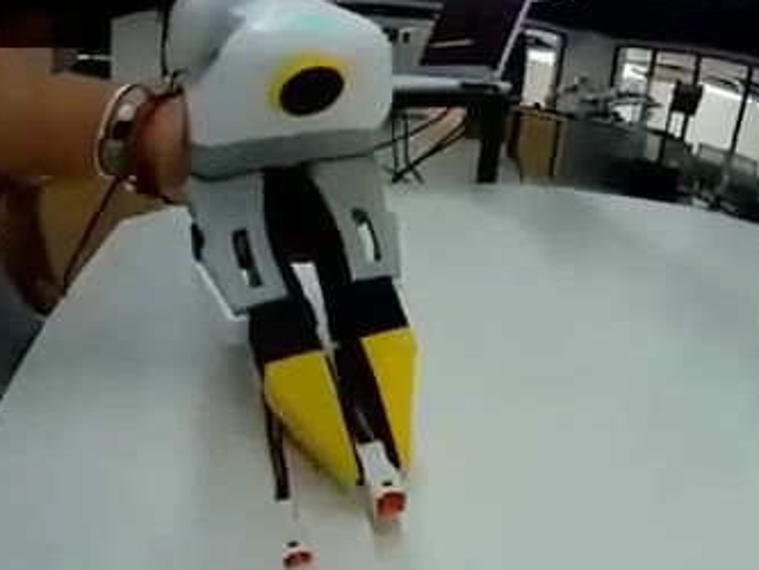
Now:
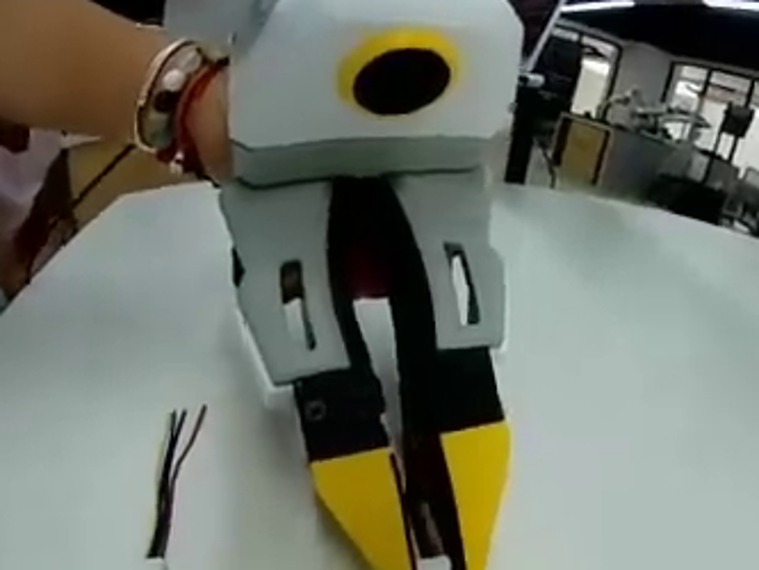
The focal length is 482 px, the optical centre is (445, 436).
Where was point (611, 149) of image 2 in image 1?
[565, 138]
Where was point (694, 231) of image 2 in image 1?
[651, 211]
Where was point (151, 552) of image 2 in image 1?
[271, 506]
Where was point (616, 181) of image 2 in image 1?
[572, 170]
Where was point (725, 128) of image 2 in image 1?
[676, 107]
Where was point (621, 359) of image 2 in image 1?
[611, 328]
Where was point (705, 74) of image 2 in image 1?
[650, 54]
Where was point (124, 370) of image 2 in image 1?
[191, 369]
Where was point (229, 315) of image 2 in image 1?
hidden
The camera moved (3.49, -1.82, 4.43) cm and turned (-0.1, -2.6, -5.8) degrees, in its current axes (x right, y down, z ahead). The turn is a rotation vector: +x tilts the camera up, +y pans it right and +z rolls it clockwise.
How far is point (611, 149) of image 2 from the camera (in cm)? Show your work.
In image 1: (565, 138)
Lens distortion: too large to triangulate
Depth ≈ 362.5 cm
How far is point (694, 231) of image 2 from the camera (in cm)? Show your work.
In image 1: (651, 211)
Lens distortion: too large to triangulate
Depth ≈ 59.9 cm
